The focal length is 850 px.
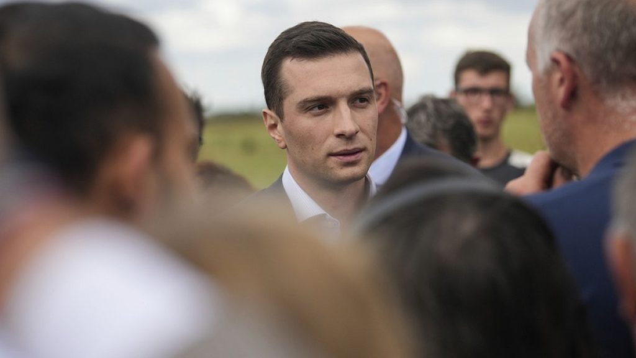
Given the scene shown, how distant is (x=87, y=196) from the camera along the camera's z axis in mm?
1189

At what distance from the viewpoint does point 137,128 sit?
1247 mm

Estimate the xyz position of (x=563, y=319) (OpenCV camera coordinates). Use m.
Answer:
(0.48, 0.27, 1.66)

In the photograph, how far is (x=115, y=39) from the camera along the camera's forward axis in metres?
1.26

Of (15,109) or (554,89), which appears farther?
(554,89)

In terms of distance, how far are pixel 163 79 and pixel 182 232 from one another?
0.32m

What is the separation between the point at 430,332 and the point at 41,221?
783 millimetres

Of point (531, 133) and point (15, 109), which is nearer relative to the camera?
point (15, 109)

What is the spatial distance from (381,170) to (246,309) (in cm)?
396

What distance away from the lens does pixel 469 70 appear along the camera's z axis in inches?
300

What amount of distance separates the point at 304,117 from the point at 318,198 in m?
0.39

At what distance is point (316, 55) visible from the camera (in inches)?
159

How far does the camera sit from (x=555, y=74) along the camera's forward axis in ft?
8.38

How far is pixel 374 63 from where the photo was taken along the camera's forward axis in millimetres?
5438

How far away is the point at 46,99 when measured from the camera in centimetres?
121

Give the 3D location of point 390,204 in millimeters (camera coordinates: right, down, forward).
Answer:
(144, 50, 1694)

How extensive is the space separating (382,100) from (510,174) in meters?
1.89

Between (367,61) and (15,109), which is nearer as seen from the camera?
(15,109)

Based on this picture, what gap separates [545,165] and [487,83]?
4487 millimetres

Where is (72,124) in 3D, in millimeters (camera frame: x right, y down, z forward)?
(-351, -78, 1213)

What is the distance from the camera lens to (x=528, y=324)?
5.32 feet

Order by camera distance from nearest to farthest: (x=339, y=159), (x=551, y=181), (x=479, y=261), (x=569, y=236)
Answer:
(x=479, y=261) < (x=569, y=236) < (x=551, y=181) < (x=339, y=159)

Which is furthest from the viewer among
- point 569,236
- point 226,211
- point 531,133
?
point 531,133
